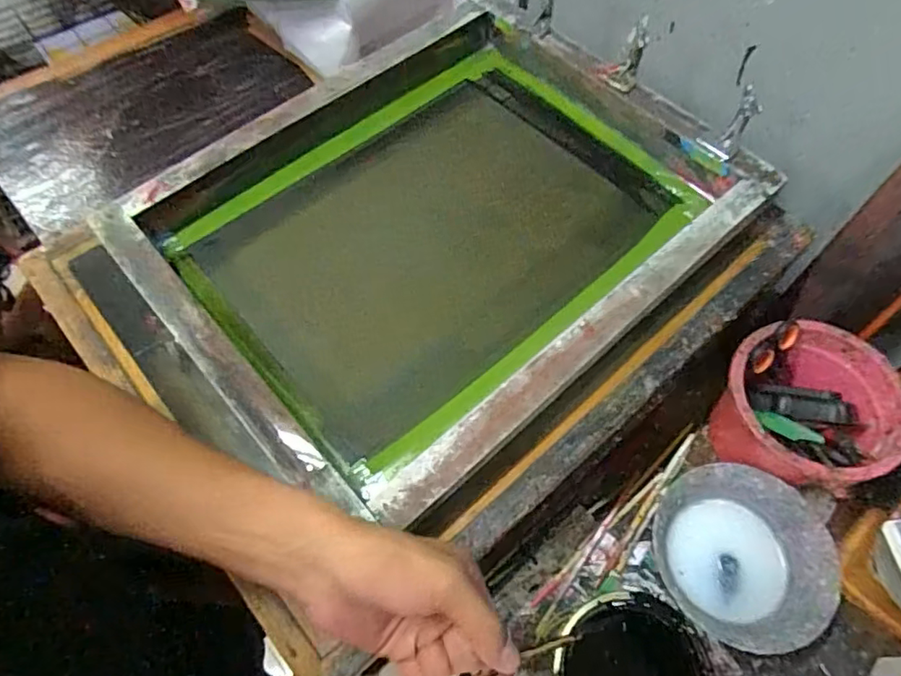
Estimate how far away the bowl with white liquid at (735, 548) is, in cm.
52.6
